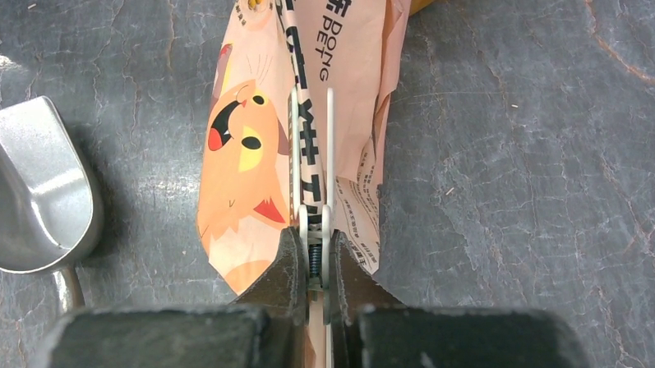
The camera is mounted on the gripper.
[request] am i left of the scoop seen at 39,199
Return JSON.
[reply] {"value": false}
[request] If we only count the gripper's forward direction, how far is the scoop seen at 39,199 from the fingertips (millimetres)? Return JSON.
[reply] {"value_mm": 102}
